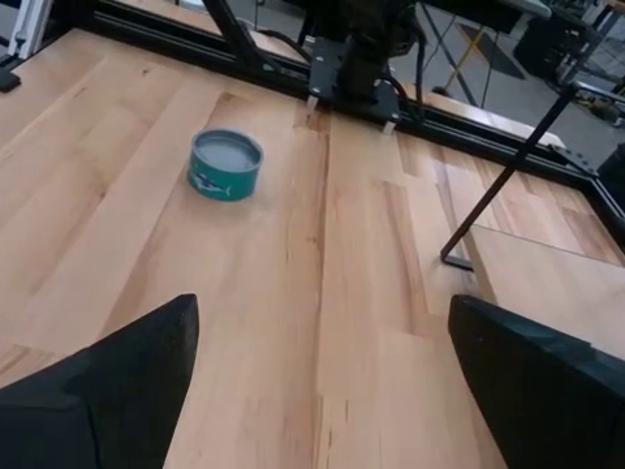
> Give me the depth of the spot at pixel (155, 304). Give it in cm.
around 27.4 centimetres
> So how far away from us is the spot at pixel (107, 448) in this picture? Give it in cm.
around 6.1 centimetres
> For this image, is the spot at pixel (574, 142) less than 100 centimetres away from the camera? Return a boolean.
false
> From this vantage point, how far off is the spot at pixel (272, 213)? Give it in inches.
around 14.9 inches
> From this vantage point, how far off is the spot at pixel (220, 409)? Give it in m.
around 0.240 metres
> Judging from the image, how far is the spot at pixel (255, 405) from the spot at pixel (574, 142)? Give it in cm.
around 360.5 centimetres
